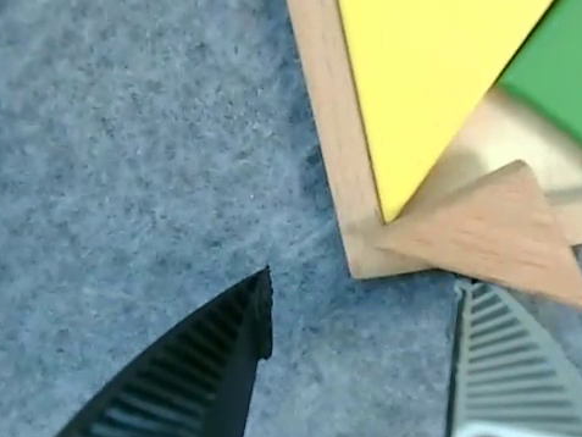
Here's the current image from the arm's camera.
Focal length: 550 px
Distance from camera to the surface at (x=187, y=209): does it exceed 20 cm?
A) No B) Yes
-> A
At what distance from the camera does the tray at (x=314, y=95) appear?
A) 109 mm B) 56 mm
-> A
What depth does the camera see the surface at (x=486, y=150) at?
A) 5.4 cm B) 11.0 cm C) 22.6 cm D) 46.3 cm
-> B
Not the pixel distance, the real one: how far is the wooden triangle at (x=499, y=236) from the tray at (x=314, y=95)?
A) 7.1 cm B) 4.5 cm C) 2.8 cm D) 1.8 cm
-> B
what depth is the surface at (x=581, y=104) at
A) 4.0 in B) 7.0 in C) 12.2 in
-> A
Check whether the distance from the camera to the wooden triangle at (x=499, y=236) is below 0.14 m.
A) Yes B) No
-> A
